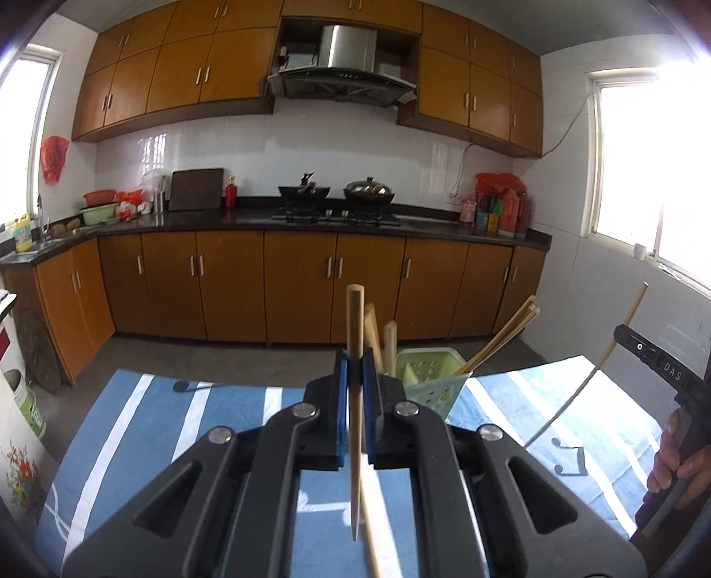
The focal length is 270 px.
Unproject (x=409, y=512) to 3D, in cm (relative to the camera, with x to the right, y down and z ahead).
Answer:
(6.8, 27.6, 25.1)

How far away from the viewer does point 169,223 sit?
1.212 meters

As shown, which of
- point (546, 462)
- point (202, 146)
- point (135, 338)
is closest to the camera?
point (546, 462)

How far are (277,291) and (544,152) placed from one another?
2.178 m

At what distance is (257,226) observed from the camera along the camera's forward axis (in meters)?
1.281

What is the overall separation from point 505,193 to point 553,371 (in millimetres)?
1608

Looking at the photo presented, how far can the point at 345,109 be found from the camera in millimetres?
1608

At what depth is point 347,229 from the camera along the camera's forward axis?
136.8 centimetres

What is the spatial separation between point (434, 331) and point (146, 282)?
71.61 inches

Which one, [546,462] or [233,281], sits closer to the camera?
[546,462]

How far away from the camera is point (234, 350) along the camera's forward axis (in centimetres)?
151.0

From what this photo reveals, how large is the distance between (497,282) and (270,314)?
4.748 ft

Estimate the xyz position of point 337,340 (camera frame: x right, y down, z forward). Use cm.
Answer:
(-10.1, 30.1, 161.5)

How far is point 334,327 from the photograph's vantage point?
1576 millimetres

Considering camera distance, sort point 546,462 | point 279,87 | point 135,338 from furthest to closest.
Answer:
point 135,338 → point 279,87 → point 546,462

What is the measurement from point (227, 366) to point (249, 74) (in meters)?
1.674

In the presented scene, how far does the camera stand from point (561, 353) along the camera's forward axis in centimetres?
148.1

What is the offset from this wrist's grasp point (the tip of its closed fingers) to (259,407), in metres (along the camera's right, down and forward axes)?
(-0.156, 0.157, 0.269)

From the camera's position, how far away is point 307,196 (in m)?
1.426

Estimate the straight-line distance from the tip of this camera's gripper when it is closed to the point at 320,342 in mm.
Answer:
1510

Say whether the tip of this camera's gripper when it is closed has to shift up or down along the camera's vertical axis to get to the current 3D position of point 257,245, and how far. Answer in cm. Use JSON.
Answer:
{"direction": "up", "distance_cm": 26.0}

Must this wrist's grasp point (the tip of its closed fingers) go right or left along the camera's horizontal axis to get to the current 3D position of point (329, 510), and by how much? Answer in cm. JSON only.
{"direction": "left", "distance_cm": 2.9}

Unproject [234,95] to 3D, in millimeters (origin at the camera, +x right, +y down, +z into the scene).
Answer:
(-675, -1098, 1141)

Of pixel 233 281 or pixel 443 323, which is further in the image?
pixel 443 323

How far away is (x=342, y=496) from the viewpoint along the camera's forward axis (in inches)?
10.69

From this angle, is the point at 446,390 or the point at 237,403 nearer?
the point at 446,390

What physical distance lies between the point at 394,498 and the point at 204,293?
4.653 feet
